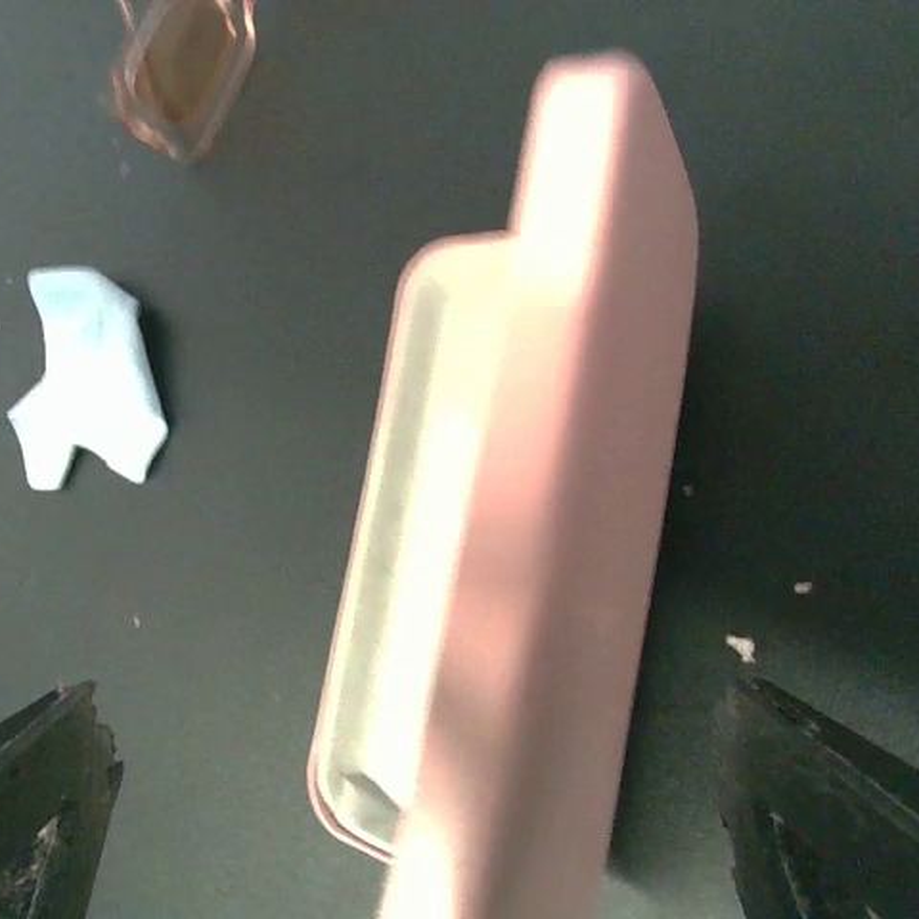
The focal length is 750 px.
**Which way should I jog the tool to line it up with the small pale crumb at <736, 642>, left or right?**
right

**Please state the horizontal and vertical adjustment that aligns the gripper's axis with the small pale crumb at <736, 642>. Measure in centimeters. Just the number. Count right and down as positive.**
[7.1, 3.4]

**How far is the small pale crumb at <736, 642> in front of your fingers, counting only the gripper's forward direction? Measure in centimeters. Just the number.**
5.8

